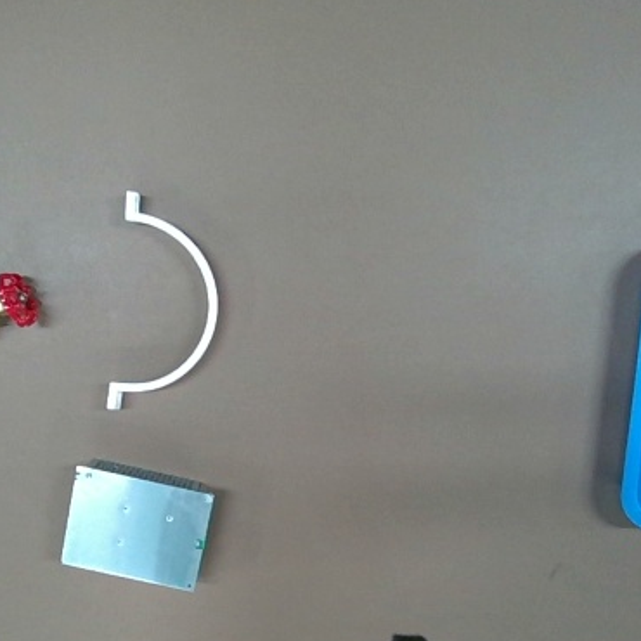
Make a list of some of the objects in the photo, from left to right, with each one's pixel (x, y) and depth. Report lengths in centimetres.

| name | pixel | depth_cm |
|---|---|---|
| silver metal box | [123, 520] | 62.9 |
| white curved handle | [132, 210] | 59.8 |

